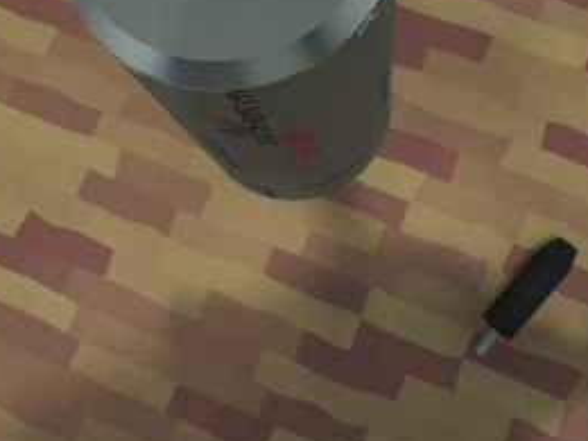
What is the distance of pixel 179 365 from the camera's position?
0.804 feet

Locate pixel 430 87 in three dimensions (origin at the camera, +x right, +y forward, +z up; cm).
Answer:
(4.8, 25.0, 4.7)

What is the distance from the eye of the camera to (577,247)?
0.23 m

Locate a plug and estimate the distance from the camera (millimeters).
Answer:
(525, 295), 223 millimeters

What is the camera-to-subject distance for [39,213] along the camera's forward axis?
259 millimetres

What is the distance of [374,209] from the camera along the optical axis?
24.6cm

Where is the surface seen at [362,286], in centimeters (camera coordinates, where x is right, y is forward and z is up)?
(2.4, 24.2, -2.2)

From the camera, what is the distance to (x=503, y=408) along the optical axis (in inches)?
9.08

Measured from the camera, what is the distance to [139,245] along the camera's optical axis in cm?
25.3

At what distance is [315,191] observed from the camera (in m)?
0.23

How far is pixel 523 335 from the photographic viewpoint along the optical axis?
0.23 meters

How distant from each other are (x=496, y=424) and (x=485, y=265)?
52mm
